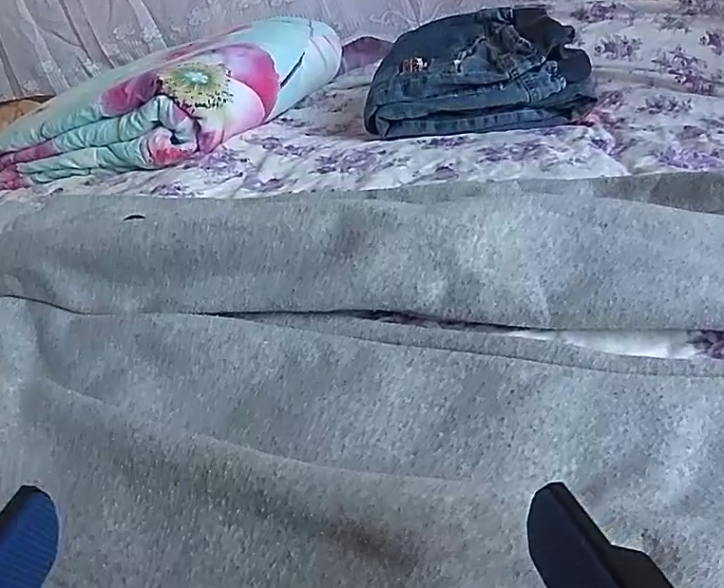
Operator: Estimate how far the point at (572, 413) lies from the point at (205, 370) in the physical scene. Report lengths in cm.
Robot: 15.9 centimetres
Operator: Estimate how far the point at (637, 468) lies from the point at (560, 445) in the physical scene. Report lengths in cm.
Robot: 2.8 centimetres
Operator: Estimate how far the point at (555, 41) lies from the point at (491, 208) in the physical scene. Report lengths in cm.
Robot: 35.9 centimetres
